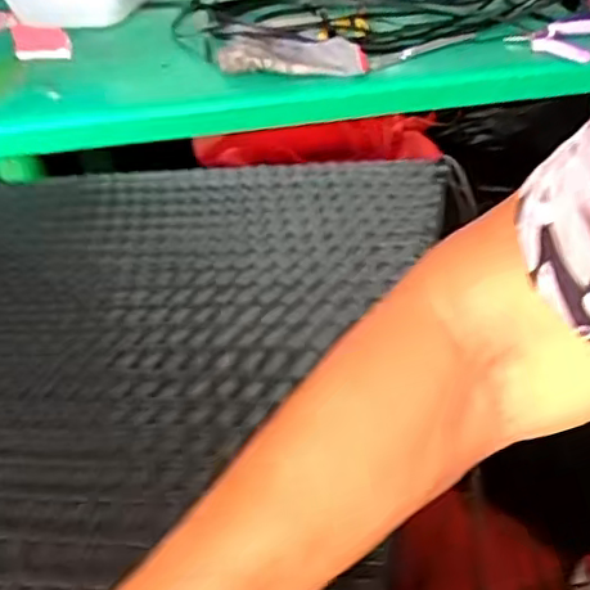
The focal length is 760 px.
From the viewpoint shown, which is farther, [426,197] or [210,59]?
[210,59]

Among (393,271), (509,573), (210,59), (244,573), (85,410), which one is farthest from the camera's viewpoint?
(210,59)

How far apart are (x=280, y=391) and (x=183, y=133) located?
0.55m

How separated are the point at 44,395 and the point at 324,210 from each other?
295mm

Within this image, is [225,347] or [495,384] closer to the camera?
[495,384]

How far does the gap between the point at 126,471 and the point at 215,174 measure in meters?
0.41

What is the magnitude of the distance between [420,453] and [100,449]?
0.22 metres

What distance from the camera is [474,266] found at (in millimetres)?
294

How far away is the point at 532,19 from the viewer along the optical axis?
1.02 m

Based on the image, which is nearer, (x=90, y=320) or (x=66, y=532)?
(x=66, y=532)

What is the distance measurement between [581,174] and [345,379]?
118 millimetres

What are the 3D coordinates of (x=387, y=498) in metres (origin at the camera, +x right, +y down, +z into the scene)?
(0.037, 0.081, 0.298)

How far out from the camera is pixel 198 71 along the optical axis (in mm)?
994

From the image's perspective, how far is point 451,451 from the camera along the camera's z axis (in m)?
0.30

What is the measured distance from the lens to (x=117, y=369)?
20.37 inches

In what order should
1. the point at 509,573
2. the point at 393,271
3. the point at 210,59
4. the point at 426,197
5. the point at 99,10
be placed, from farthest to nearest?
the point at 99,10
the point at 210,59
the point at 509,573
the point at 426,197
the point at 393,271

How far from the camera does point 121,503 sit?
408 mm

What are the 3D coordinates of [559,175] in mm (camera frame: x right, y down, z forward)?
(92, -42, 260)

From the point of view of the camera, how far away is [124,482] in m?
0.42

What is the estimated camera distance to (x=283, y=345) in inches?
20.17

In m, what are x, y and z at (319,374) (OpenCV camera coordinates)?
(0.010, 0.033, 0.316)

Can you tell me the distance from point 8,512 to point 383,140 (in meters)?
1.29

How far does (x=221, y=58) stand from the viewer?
39.15 inches
